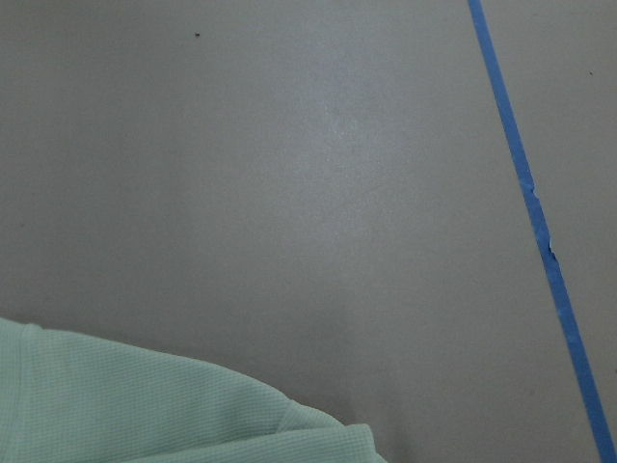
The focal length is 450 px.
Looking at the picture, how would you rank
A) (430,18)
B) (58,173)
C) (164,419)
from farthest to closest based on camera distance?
1. (430,18)
2. (58,173)
3. (164,419)

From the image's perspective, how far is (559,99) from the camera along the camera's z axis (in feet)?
1.073

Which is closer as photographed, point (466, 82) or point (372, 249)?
point (372, 249)

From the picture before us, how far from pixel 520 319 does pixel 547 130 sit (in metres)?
0.140

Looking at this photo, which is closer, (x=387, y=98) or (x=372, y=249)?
(x=372, y=249)

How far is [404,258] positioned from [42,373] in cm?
21.5

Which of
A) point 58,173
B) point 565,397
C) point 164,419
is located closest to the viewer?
point 164,419

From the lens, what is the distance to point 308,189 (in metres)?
0.291

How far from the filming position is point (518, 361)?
0.866 feet

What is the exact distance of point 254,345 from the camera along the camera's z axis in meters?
0.256

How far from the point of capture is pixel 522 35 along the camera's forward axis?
0.345 m

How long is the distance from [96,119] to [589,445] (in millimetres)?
362

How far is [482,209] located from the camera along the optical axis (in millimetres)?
295

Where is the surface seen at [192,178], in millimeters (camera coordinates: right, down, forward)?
(-76, -33, 288)

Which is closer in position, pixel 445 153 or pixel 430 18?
pixel 445 153

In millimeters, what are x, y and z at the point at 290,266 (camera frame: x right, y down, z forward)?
(-12, 22, 273)

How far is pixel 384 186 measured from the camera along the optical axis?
296mm

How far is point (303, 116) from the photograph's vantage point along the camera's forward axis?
310 millimetres

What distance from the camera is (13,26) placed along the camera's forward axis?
0.319m

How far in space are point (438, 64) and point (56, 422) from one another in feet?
1.098

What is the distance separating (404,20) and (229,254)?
8.85 inches

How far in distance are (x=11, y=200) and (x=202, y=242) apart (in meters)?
0.123

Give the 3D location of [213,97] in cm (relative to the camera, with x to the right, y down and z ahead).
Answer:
(-6.7, -9.2, 31.0)
